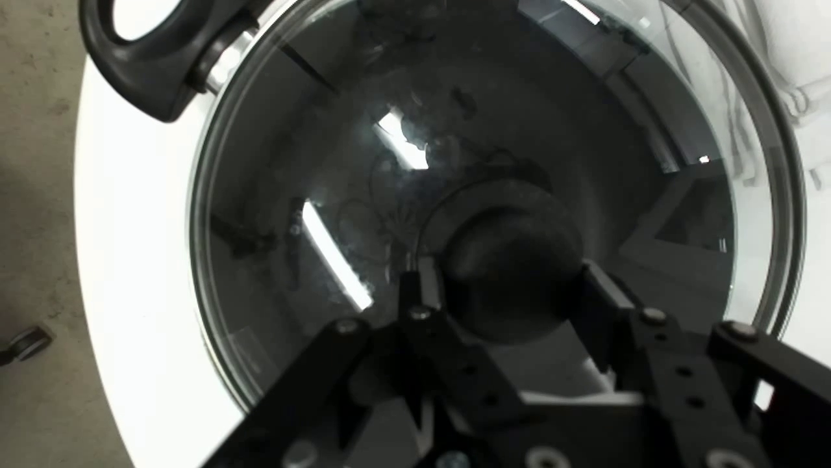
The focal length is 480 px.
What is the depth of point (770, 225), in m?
0.199
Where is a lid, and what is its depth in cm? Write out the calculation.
Position in the image: (350, 161)
Endpoints: (191, 207), (800, 183)
Size in pixels = sqrt((800 - 191)^2 + (207 - 183)^2) = 609 px
Actual size ≈ 24.8 cm
Distance from the camera = focal length * actual size / size in pixels = 480 * 24.8 / 609 = 19.5 cm
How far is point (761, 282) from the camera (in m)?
0.206
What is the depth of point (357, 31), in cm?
19.3
